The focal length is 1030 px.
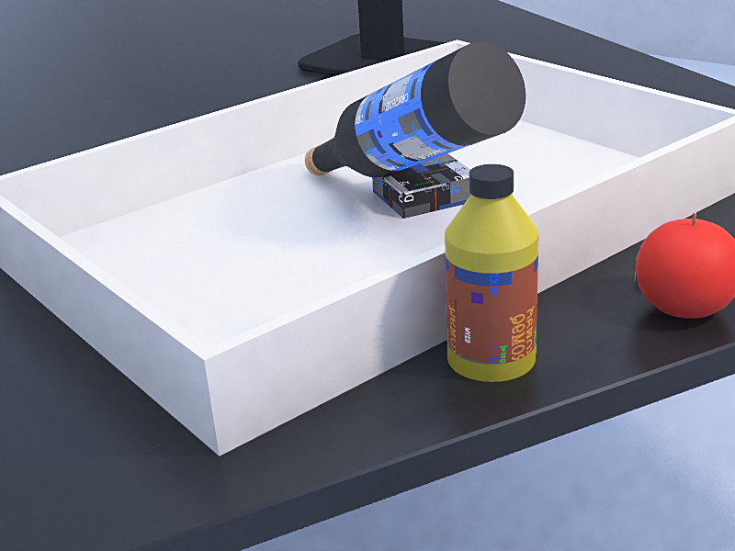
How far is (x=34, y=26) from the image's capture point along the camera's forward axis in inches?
68.16

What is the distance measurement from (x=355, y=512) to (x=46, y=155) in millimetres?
752

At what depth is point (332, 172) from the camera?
108.3 cm

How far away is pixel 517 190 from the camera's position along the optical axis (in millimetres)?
1014

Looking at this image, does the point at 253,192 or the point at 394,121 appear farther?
the point at 253,192

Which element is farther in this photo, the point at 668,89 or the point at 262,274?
the point at 668,89

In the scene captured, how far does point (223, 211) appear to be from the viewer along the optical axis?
1009 millimetres

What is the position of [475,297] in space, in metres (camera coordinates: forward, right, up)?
(0.701, 0.074, -0.015)

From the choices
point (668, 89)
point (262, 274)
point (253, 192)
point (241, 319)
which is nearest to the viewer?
point (241, 319)

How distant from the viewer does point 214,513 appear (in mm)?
624

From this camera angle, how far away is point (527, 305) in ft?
2.333

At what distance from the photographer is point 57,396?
74.6cm

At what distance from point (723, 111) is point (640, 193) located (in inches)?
6.27

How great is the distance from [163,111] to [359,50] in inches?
12.40

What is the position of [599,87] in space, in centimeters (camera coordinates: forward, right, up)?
(108.0, 24.4, 19.8)

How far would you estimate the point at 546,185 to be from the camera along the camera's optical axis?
102.0cm

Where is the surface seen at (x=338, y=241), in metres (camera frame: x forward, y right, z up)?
(0.937, -0.026, 0.031)

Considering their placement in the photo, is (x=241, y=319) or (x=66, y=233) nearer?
(x=241, y=319)

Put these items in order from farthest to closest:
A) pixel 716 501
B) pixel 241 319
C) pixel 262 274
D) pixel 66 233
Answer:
pixel 716 501
pixel 66 233
pixel 262 274
pixel 241 319

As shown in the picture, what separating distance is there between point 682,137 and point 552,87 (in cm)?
17.1

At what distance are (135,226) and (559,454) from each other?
96.4 centimetres

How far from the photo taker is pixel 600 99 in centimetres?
108.5

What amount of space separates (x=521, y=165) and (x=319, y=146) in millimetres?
211
